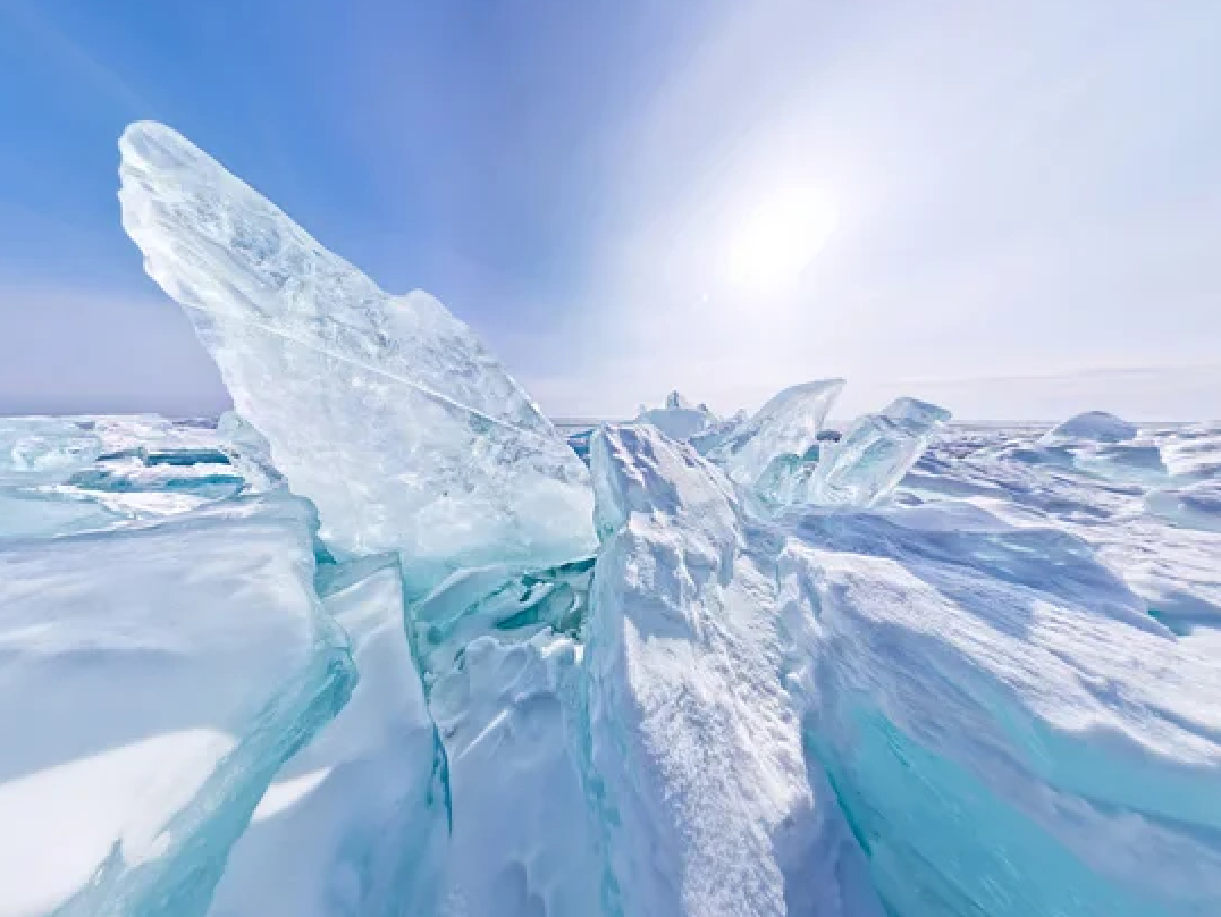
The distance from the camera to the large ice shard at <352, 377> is 1.33 meters.
